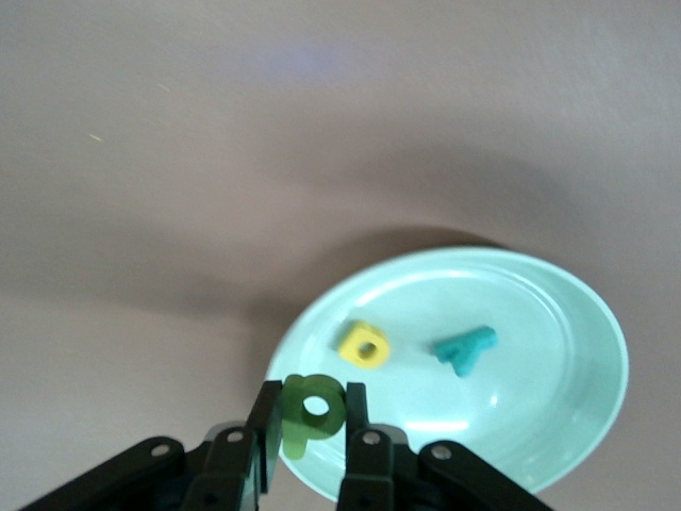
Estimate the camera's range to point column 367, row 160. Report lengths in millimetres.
191 mm
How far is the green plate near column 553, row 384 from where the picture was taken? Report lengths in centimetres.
24.4 cm
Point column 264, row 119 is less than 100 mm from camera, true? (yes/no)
no
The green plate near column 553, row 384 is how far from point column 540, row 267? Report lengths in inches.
3.8 in
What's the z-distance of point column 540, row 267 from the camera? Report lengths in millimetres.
189 mm
